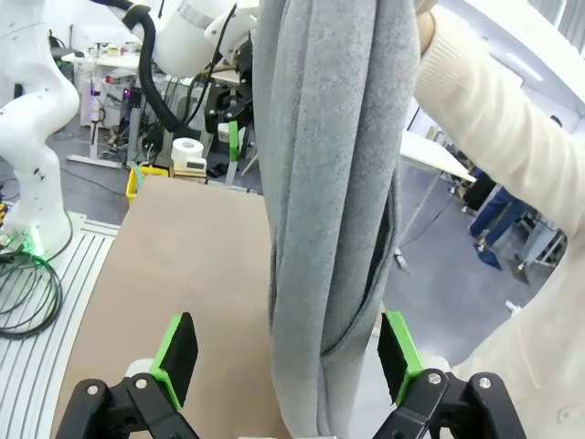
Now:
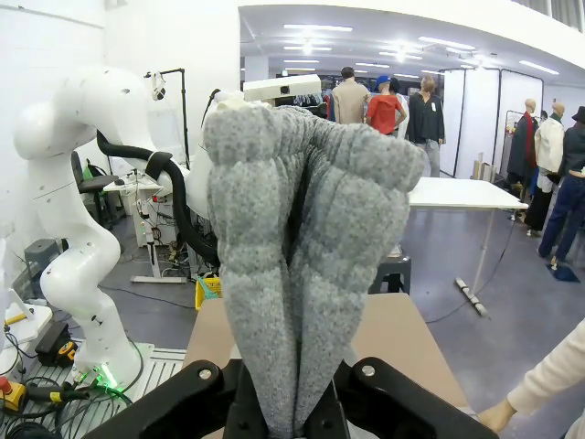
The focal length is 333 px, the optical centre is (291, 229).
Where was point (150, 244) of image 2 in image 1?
[94, 123]
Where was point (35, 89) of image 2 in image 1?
out of view
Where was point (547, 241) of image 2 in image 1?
[480, 222]
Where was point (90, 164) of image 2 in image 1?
[51, 35]
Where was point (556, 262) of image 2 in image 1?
[484, 244]
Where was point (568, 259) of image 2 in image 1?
[495, 246]
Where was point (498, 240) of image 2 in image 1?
[433, 206]
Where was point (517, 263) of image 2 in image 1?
[446, 232]
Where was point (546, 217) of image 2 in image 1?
[485, 200]
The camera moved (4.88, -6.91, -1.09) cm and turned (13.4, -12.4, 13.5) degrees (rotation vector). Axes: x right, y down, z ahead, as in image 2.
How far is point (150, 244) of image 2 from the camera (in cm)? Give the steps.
In image 1: (94, 123)
Lens distortion: too large to triangulate
Depth ~ 238.7 cm
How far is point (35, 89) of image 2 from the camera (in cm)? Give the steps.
In image 1: out of view, so can't triangulate
Depth ~ 215.1 cm
